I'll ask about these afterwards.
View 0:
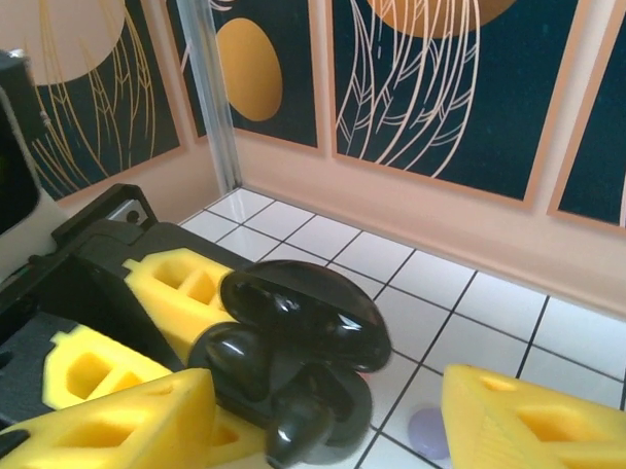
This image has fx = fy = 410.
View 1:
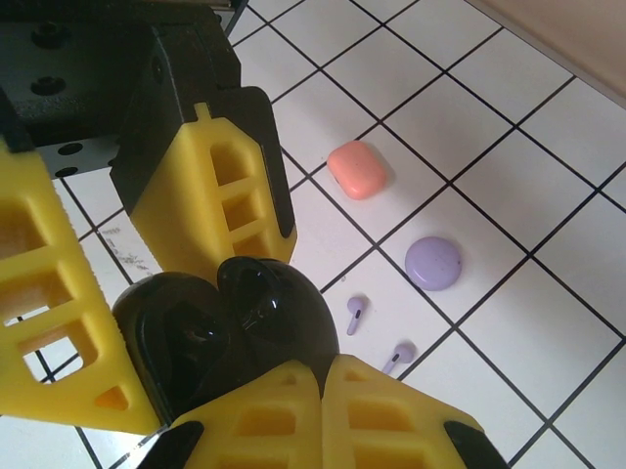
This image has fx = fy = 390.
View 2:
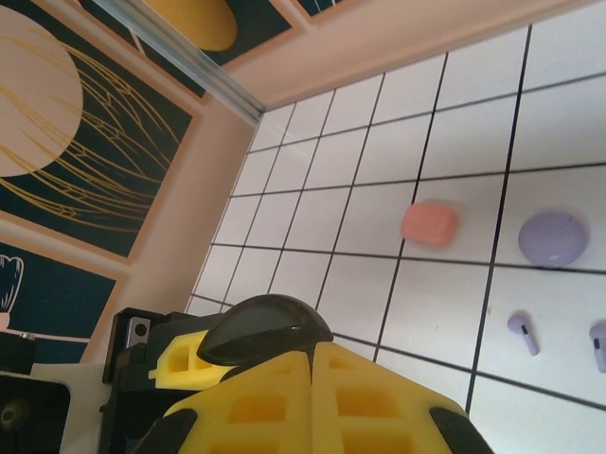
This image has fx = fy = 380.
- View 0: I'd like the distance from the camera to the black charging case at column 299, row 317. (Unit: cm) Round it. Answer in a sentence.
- The black charging case at column 299, row 317 appears at a camera distance of 10 cm.
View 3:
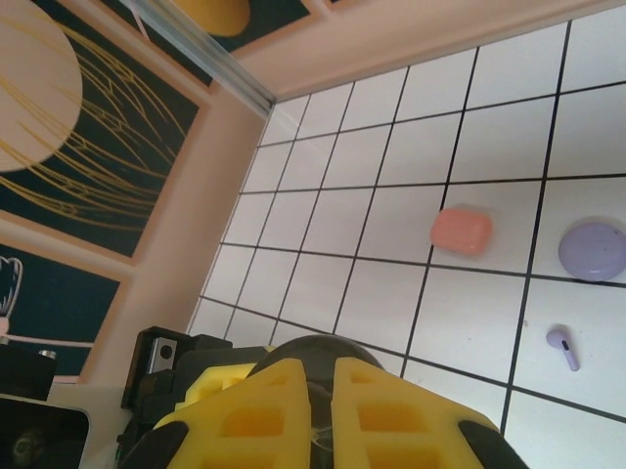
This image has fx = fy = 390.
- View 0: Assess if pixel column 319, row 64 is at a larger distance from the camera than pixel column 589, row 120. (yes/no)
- Yes.
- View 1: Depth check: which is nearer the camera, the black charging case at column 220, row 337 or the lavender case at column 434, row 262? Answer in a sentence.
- Checking the black charging case at column 220, row 337 against the lavender case at column 434, row 262, the one with less depth is the black charging case.
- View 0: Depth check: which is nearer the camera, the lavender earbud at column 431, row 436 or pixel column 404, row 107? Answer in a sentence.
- The nearer to the camera, of the lavender earbud at column 431, row 436 and pixel column 404, row 107, is the lavender earbud at column 431, row 436.
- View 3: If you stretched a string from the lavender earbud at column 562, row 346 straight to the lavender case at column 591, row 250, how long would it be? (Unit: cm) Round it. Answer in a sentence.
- Measured point to point, the lavender earbud at column 562, row 346 and the lavender case at column 591, row 250 are 8 cm apart.
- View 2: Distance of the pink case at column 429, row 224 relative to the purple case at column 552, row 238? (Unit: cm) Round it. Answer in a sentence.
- Between the purple case at column 552, row 238 and the pink case at column 429, row 224, the distance is 11 cm.
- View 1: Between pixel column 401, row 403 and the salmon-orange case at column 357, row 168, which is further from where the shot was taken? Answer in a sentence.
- Comparing how far the salmon-orange case at column 357, row 168 and pixel column 401, row 403 are from the camera, the farther is the salmon-orange case at column 357, row 168.
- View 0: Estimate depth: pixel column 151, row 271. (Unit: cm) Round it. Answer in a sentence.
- From where the picture was taken, pixel column 151, row 271 is about 12 cm away.
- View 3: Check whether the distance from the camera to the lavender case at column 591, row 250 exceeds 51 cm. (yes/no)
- No.
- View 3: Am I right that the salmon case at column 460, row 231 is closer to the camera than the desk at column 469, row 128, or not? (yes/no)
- Yes.
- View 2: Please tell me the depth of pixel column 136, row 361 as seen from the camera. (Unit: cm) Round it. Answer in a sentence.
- The distance between the lens and pixel column 136, row 361 is 16 cm.
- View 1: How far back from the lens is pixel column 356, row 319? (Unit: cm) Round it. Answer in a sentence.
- Pixel column 356, row 319 has a depth from the camera of 33 cm.
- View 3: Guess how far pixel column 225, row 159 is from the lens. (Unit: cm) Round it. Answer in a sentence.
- From where the picture was taken, pixel column 225, row 159 is about 77 cm away.
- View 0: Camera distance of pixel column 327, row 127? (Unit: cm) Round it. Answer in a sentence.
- The depth of pixel column 327, row 127 is 69 cm.
